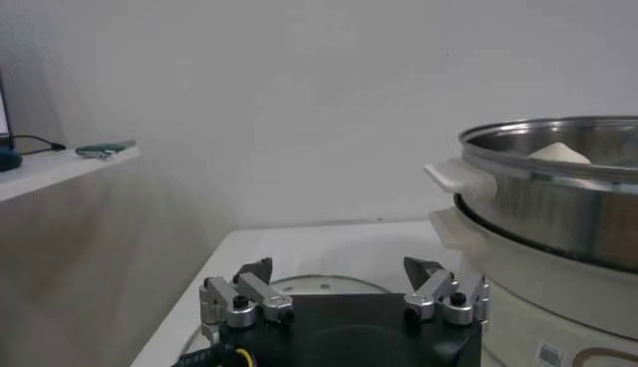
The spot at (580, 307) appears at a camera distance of 25.0 centimeters.
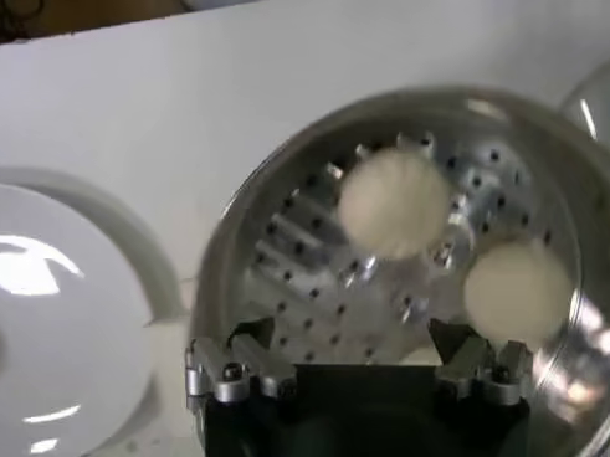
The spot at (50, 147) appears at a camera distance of 43.2 centimeters.
